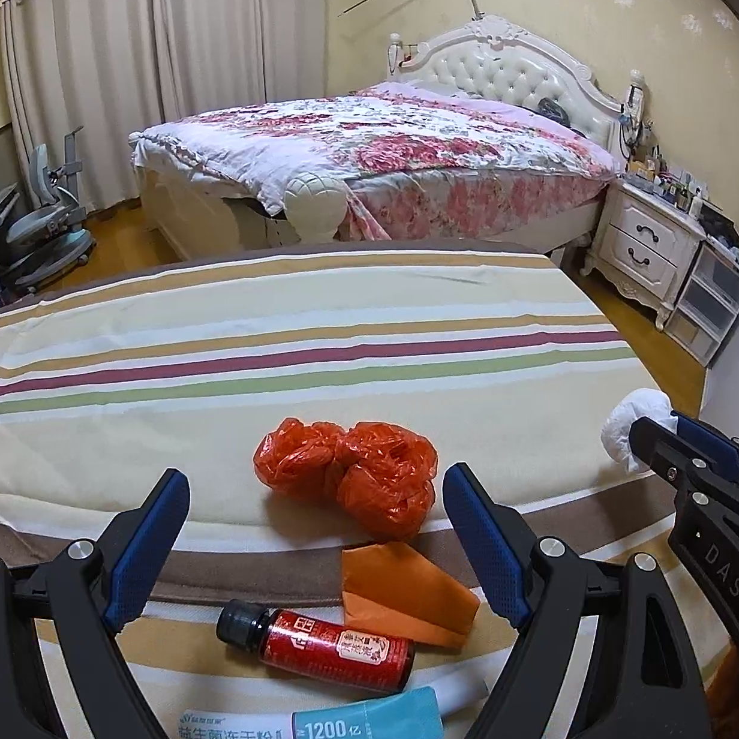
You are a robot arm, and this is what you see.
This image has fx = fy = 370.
Q1. For the small dark bottle at <288, 640> to reach the red plastic bag at <295, 464>, which vertical direction in the image does it need to move?
A1. up

Q2. Is the orange paper at <394, 594> down or up from the red plastic bag at <295, 464>, going by the image?
A2. down

Q3. Looking at the gripper camera image, is the red plastic bag at <295, 464> narrower than 1 centimeter? Yes or no?
A3. no

